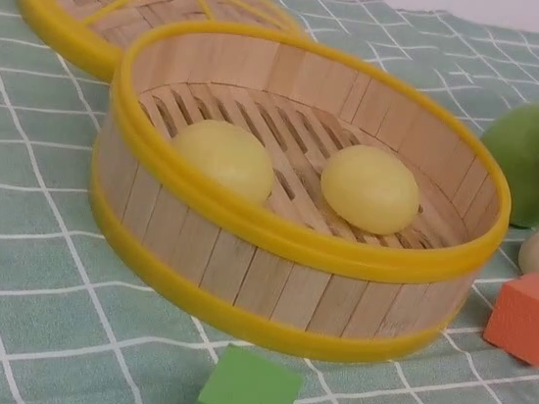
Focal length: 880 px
Which way should a wrist camera swing, right or left, to re-center its view from the green apple at (533, 138) to the yellow bun at (367, 177)?
left

Going to the green apple at (533, 138) after the yellow bun at (367, 177), would the gripper head right or left?
right

